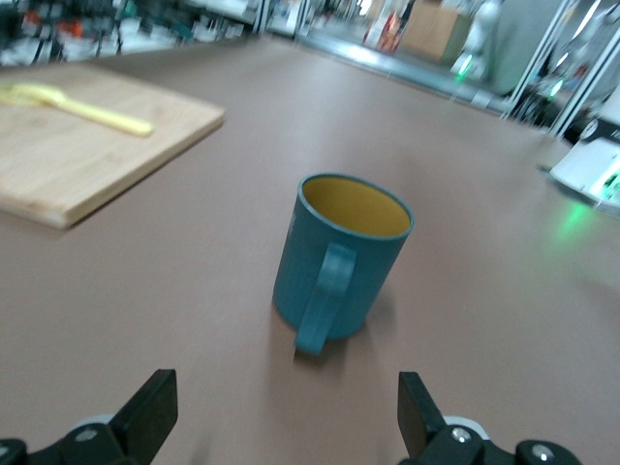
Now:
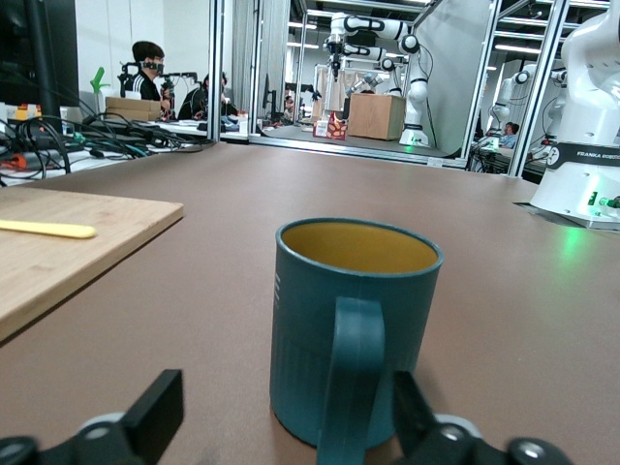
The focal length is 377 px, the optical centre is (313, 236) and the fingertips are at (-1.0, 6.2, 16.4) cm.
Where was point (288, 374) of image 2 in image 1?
[289, 281]
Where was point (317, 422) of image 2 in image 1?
[301, 313]
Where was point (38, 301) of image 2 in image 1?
[111, 188]
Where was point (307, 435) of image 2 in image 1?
[294, 319]
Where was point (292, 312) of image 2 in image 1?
[298, 244]
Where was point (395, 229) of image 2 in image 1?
[390, 194]
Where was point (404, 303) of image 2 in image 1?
[373, 256]
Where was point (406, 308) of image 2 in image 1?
[374, 259]
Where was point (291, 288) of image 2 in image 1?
[300, 227]
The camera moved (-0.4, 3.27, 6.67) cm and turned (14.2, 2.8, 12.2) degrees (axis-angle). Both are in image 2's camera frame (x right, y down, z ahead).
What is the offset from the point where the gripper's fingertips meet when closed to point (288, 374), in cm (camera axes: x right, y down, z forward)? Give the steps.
In image 1: (289, 281)
Lens distortion: small, but the shift is too small to rely on once the turn is undone
Depth by eye ≈ 17.7 cm
Right of the camera = (x - centre x) * depth / focal length = (288 - 313) * 17.7 / 377 = -1.2 cm
Down from the camera = (y - centre y) * depth / focal length = (374 - 236) * 17.7 / 377 = 6.5 cm
From the fingertips = (right, down, depth) - fingertips = (-1.2, 6.5, 17.7) - (-1.0, 6.2, 16.4) = (-0.2, 0.3, 1.3) cm
If I closed now, would that point be between the fingertips? maybe
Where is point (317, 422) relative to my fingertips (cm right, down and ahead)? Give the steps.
In image 1: (301, 313)
Lens distortion: small
With the camera's turn undone = (301, 313) rotated by (-14.2, -2.8, -12.2) degrees = (309, 420)
Parallax in x = 309 - 317 = -8 px, too small to triangulate
Depth by eye ≈ 17.2 cm
Right of the camera = (x - centre x) * depth / focal length = (317 - 313) * 17.2 / 377 = 0.2 cm
Down from the camera = (y - centre y) * depth / focal length = (422 - 236) * 17.2 / 377 = 8.5 cm
From the fingertips = (right, down, depth) - fingertips = (0.2, 8.5, 17.2) - (-1.0, 6.2, 16.4) = (1.2, 2.3, 0.8) cm
If I closed now, would that point be between the fingertips? no
